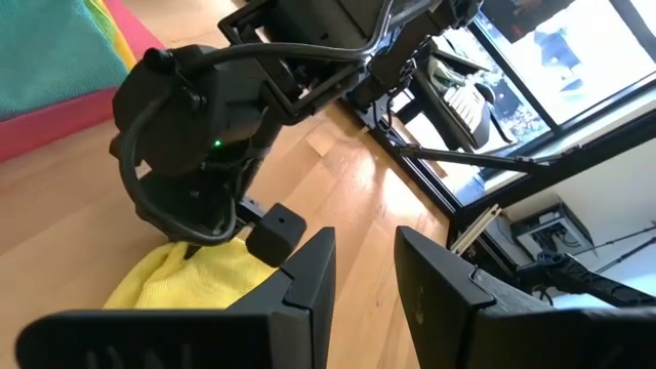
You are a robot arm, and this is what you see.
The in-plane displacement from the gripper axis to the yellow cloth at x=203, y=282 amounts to 14.5 cm to the left and 15.7 cm down.
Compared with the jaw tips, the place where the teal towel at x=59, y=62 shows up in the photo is higher.
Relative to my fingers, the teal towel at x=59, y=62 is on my left.
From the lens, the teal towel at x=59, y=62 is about 28.6 cm away.
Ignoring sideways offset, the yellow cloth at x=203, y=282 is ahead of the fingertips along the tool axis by 19.7 cm.
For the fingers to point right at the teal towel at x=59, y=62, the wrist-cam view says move up.
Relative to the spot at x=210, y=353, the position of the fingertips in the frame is higher.
